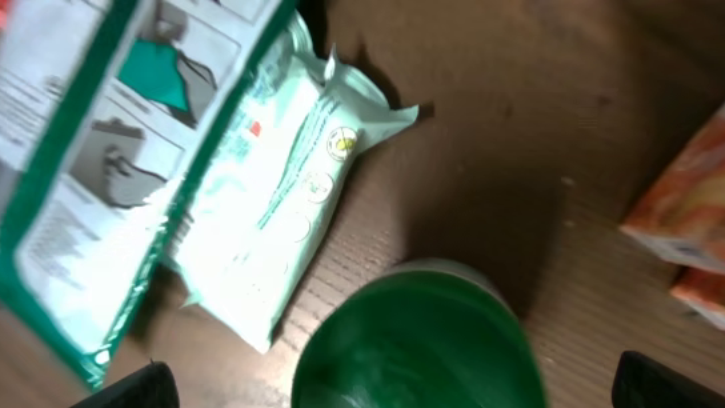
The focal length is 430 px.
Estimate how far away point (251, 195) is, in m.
0.17
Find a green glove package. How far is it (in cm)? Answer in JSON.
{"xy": [116, 84], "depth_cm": 18.3}
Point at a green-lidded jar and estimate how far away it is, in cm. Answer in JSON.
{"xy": [419, 394], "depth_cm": 10.6}
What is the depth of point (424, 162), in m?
0.19
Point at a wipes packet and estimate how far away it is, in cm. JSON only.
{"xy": [315, 115], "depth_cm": 16.4}
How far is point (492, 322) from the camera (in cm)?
10.6
